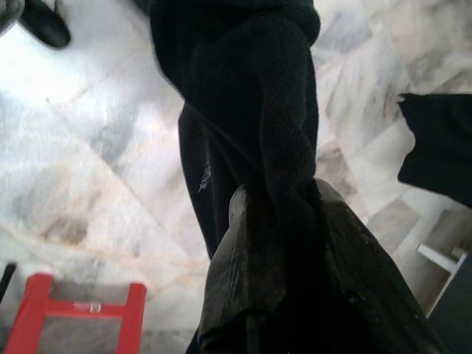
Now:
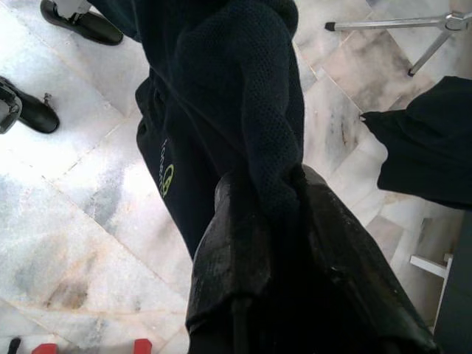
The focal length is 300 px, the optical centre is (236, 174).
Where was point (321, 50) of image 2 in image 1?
[387, 0]
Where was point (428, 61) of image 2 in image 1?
out of view
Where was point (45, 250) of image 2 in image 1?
[45, 180]
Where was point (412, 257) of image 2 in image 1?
[421, 245]
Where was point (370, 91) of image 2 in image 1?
[428, 60]
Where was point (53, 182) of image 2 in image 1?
[58, 108]
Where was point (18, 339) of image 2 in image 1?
[13, 266]
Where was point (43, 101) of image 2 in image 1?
[53, 8]
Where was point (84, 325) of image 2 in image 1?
[81, 261]
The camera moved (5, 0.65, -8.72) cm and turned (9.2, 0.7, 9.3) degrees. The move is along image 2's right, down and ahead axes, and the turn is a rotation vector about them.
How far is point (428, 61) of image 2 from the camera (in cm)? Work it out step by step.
Match in image 1: out of view, so can't triangulate
Depth by eye ≈ 115.7 cm
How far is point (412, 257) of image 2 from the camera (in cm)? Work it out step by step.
Match in image 1: (421, 245)
Lens distortion: small
Corrected for the turn = (421, 245) rotated by (-9.2, -0.7, -9.3) degrees = (437, 265)
Parallax in x = 437 − 412 = 25 px
Pixels from centre = 437 − 236 = 201 px
Depth = (focal length × move right − pixels from centre × move ahead) ÷ parallax = (300 × 5 − 201 × (-8.72)) ÷ 25 = (1500 − (-1752.72)) ÷ 25 = 3252.72 ÷ 25 = 130.1 cm
